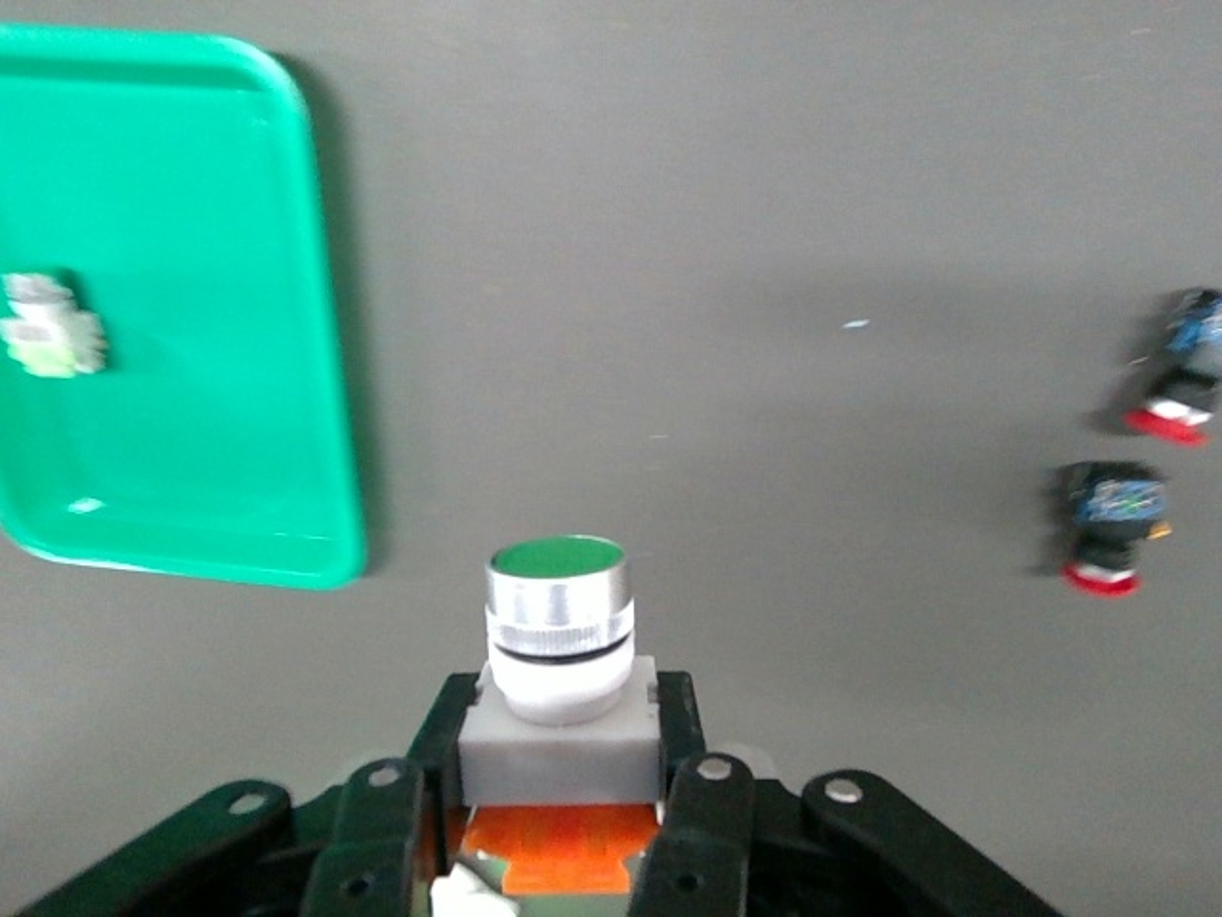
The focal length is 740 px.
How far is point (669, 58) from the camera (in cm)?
36.6
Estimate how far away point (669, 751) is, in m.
0.13
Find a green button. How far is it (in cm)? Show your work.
Location: (566, 554)
Opposite edges: (493, 556), (623, 556)
Size in pixels = 623 - 493 = 130 px
Real size ≈ 2.4 cm
Distance = focal length · real size / size in pixels = 740 · 2.4 / 130 = 13.7 cm
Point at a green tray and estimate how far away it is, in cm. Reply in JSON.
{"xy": [159, 180], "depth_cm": 42.1}
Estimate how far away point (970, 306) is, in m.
0.40
